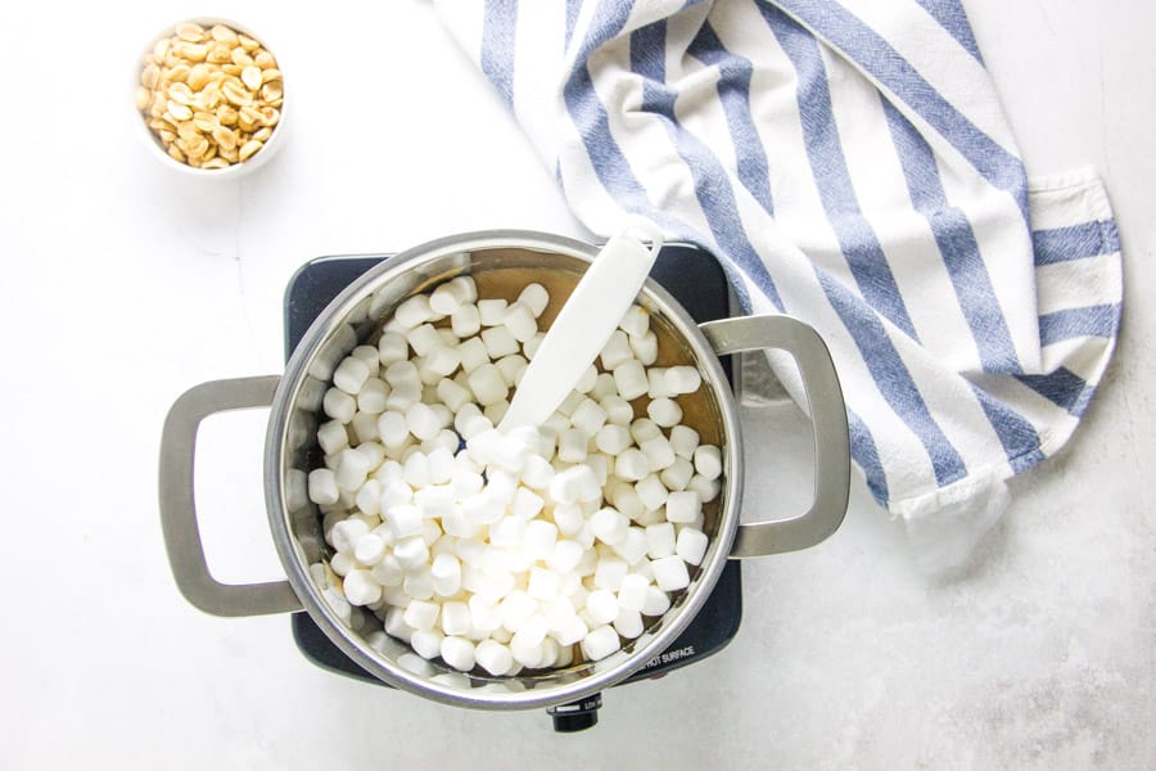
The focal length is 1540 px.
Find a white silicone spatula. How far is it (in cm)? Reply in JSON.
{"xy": [586, 323], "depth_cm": 70.8}
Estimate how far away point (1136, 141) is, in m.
0.86
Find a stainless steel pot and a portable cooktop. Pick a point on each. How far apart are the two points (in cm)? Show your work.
Stainless steel pot: pixel (303, 456), depth ≈ 74.4 cm
Portable cooktop: pixel (701, 306), depth ≈ 77.0 cm
Gap in the image plane ≈ 20.9 cm
Depth gap = 77.0 − 74.4 = 2.6 cm
Distance = √(gap in the image plane² + depth gap²) = √(20.9² + 2.6²) = 21.1 cm
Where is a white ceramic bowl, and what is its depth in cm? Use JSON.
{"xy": [156, 140], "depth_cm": 82.2}
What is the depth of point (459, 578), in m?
0.74
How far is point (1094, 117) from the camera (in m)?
0.86
